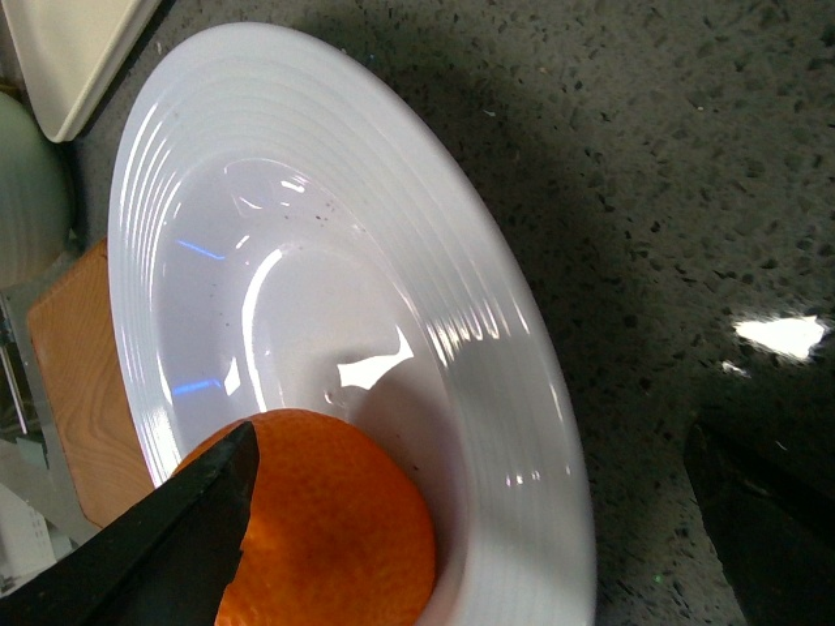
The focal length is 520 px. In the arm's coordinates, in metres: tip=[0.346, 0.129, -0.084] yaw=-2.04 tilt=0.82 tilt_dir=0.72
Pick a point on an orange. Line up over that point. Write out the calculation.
Orange: at (337, 547)
Where the gripper would land: (462, 434)
Error right in the picture: about -0.023 m
Error up in the picture: about -0.031 m
Picture right, in the arm's axes = (cos(yaw), sin(yaw)) = (cos(-2.04), sin(-2.04)) = (-0.452, -0.892)
Picture up, in the arm's axes = (-sin(yaw), cos(yaw)) = (0.892, -0.452)
Move = error right * picture right + error up * picture up = -0.023 * (-0.452, -0.892) + (-0.031) * (0.892, -0.452) = (-0.017, 0.035) m
New position = tip + move = (0.346, 0.129) + (-0.017, 0.035) = (0.329, 0.164) m
Distance to move = sqrt((-0.017)^2 + 0.035^2) = 0.039 m
Lined up before the move (within 0.02 m)? 0.039 >= 0.02, so no
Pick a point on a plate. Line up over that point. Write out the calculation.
Plate: at (308, 257)
Where the gripper would land: (462, 434)
Error right in the picture: about -0.082 m
Error up in the picture: about 0.025 m
Picture right, in the arm's axes = (cos(yaw), sin(yaw)) = (cos(-2.04), sin(-2.04)) = (-0.452, -0.892)
Picture up, in the arm's axes = (-sin(yaw), cos(yaw)) = (0.892, -0.452)
Move = error right * picture right + error up * picture up = -0.082 * (-0.452, -0.892) + 0.025 * (0.892, -0.452) = (0.059, 0.062) m
New position = tip + move = (0.346, 0.129) + (0.059, 0.062) = (0.405, 0.191) m
Distance to move = sqrt(0.059^2 + 0.062^2) = 0.086 m
Lined up before the move (within 0.02 m)? 0.086 >= 0.02, so no
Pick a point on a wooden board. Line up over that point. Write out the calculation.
Wooden board: at (71, 325)
Where the gripper would land: (462, 434)
Error right in the picture: about -0.370 m
Error up in the picture: about -0.053 m (measured in the arm's xy plane; from this camera angle, the point appears above the landing spot)
Picture right, in the arm's axes = (cos(yaw), sin(yaw)) = (cos(-2.04), sin(-2.04)) = (-0.452, -0.892)
Picture up, in the arm's axes = (-sin(yaw), cos(yaw)) = (0.892, -0.452)
Move = error right * picture right + error up * picture up = -0.370 * (-0.452, -0.892) + (-0.053) * (0.892, -0.452) = (0.120, 0.354) m
New position = tip + move = (0.346, 0.129) + (0.120, 0.354) = (0.466, 0.483) m
Distance to move = sqrt(0.120^2 + 0.354^2) = 0.374 m
Lined up before the move (within 0.02 m)? 0.374 >= 0.02, so no
